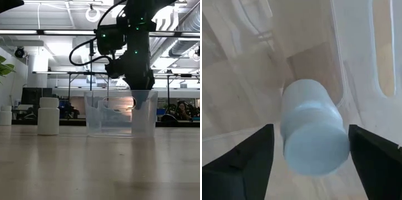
My camera shows the pill bottle seen at (313, 127); should I move up or down in this frame to point straight at it?
That's a move up.
